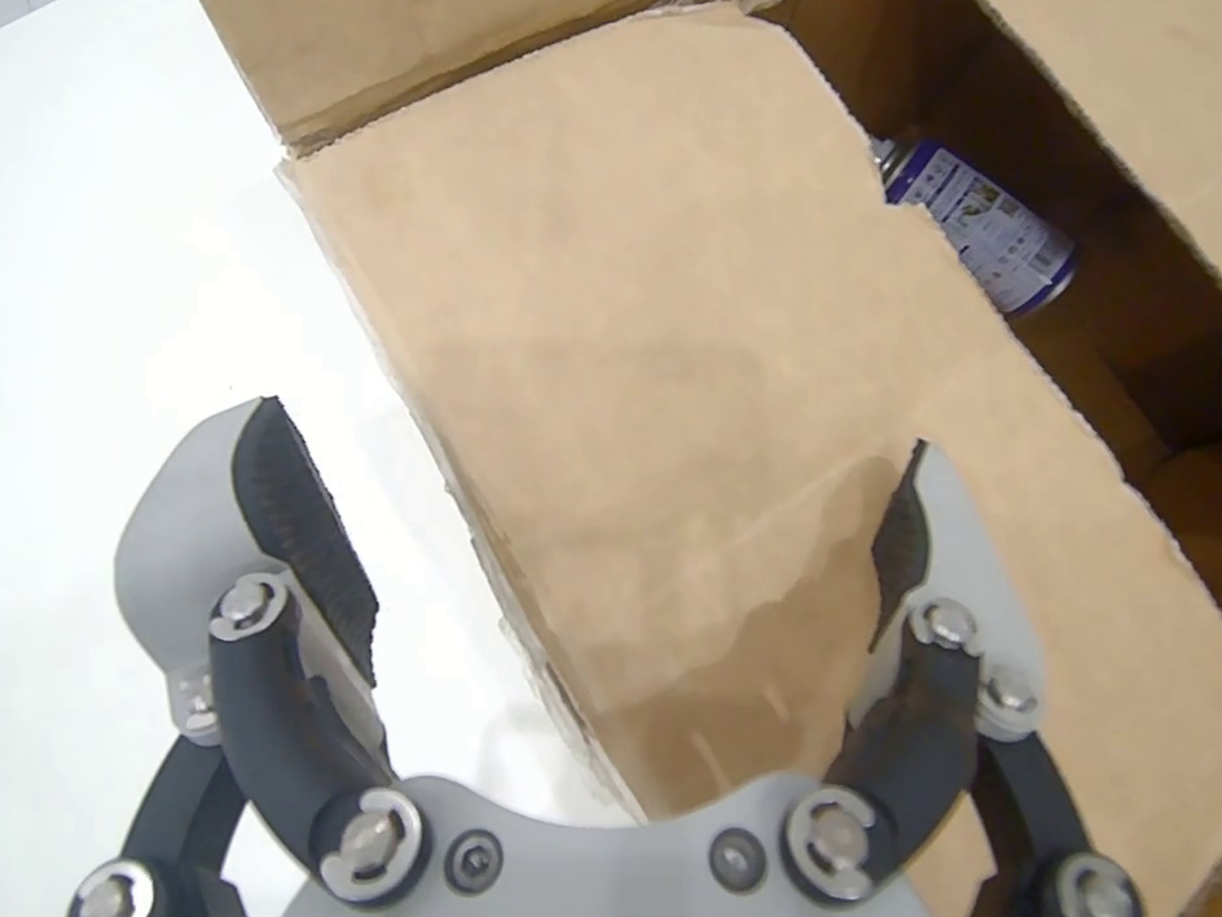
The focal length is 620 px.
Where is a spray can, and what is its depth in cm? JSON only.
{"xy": [985, 237], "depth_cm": 29.2}
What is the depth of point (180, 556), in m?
0.078
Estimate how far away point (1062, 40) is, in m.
0.169
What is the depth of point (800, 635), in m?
0.118
